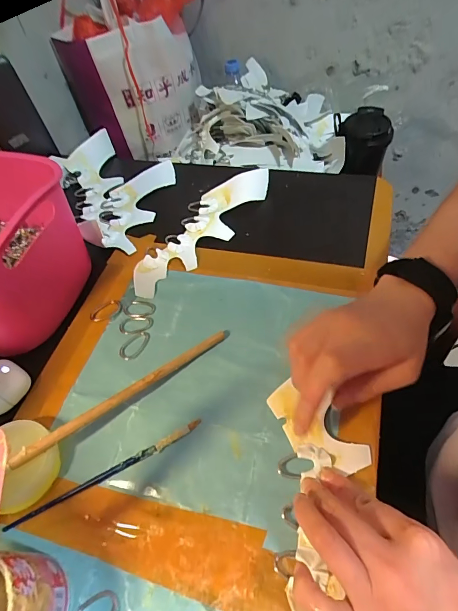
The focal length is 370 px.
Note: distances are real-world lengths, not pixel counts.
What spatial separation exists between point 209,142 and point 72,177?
25.5 cm

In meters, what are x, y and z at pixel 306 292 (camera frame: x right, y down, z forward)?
(0.083, -0.014, 0.391)

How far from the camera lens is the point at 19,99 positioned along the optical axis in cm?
49.9

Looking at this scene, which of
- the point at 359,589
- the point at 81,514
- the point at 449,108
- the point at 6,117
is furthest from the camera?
the point at 449,108

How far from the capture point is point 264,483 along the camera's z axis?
28.9 cm

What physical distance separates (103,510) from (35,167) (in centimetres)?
33.1

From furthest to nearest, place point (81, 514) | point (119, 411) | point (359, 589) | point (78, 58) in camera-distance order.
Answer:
1. point (78, 58)
2. point (119, 411)
3. point (81, 514)
4. point (359, 589)

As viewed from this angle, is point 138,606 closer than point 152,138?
Yes

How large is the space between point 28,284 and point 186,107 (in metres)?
0.61

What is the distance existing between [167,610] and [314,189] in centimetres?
46.8

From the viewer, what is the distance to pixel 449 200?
0.32 meters

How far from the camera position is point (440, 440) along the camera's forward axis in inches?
15.66

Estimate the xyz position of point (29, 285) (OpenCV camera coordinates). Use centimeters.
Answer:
(-17.7, -1.8, 32.5)

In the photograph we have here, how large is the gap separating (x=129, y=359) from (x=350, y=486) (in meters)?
0.22

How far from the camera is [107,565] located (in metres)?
0.27

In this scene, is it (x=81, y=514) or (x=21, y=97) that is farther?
(x=21, y=97)

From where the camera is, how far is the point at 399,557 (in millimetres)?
202

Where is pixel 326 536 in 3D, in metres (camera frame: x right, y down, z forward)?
(0.057, 0.134, 0.212)

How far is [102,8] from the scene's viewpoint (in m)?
0.72

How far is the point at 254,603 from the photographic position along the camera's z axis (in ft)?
0.81

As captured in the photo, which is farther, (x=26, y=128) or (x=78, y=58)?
(x=78, y=58)

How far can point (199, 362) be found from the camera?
353 millimetres

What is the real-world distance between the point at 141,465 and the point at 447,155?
968 mm
